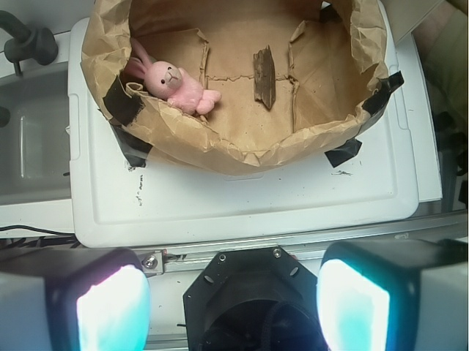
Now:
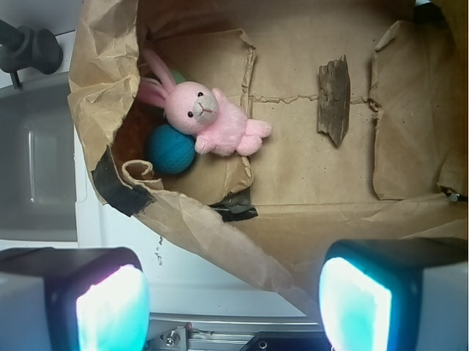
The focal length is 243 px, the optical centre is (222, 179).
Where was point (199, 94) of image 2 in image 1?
[169, 68]
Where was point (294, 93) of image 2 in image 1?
[238, 74]
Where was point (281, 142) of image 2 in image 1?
[229, 108]
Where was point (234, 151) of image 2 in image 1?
[195, 110]
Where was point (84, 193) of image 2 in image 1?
[77, 153]
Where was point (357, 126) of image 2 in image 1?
[282, 95]
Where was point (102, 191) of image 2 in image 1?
[110, 108]
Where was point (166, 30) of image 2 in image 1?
[144, 29]
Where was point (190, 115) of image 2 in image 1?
[162, 82]
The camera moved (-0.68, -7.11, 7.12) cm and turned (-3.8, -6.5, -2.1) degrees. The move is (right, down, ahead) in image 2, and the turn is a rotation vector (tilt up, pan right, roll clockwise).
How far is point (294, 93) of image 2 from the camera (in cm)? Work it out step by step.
Same point in image 1: (238, 74)
Lens distortion: small
Without the rotation = (238, 74) rotated by (3.8, 6.5, 2.1) degrees = (271, 54)
Disparity in y = 54 − 93 = -39 px
Pixels from centre = 54 − 179 = -125 px
Depth = (focal length × move down − pixels from centre × move ahead) ÷ disparity = (243 × (-7.11) − (-125) × 7.12) ÷ (-39) = (-1727.73 − (-890)) ÷ (-39) = -837.73 ÷ (-39) = 21.5 cm
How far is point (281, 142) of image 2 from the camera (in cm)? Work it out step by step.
Same point in image 1: (229, 108)
Lens distortion: small
Without the rotation = (229, 108) rotated by (3.8, 6.5, 2.1) degrees = (260, 90)
Disparity in y = 90 − 142 = -52 px
Pixels from centre = 90 − 179 = -89 px
Depth = (focal length × move down − pixels from centre × move ahead) ÷ disparity = (243 × (-7.11) − (-89) × 7.12) ÷ (-52) = (-1727.73 − (-633.68)) ÷ (-52) = -1094.05 ÷ (-52) = 21.0 cm
